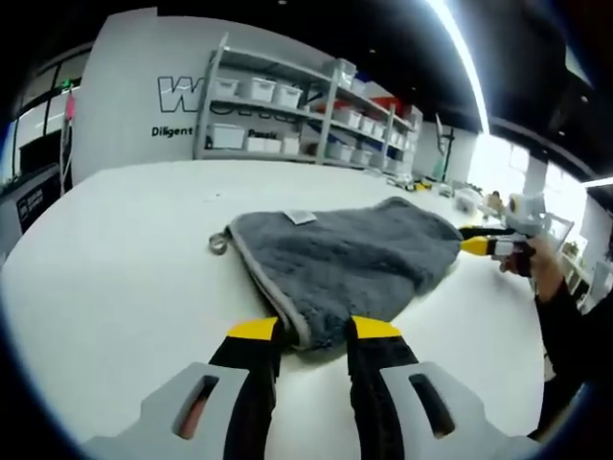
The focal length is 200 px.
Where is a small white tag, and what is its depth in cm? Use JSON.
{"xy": [301, 218], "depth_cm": 23.6}
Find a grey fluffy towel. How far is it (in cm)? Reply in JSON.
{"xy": [329, 268], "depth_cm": 16.4}
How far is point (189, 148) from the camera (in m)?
2.010
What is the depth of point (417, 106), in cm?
404.2
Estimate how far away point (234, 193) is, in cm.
40.4
